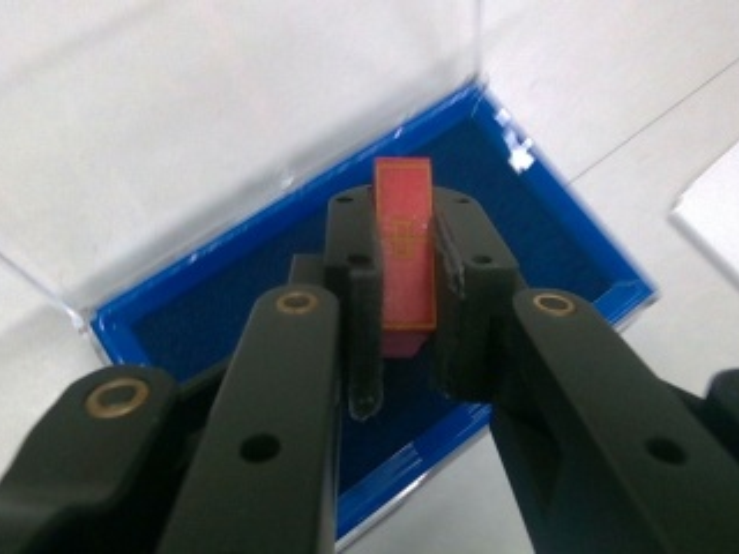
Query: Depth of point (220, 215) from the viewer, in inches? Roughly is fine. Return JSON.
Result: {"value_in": 6}
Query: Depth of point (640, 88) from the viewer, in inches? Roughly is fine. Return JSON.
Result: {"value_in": 7}
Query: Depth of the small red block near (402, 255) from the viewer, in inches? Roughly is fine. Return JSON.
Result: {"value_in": 4}
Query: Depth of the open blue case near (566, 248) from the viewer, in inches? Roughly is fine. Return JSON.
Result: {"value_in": 6}
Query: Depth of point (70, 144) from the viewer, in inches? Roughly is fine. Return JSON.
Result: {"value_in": 6}
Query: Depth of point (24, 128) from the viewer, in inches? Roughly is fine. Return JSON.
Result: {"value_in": 6}
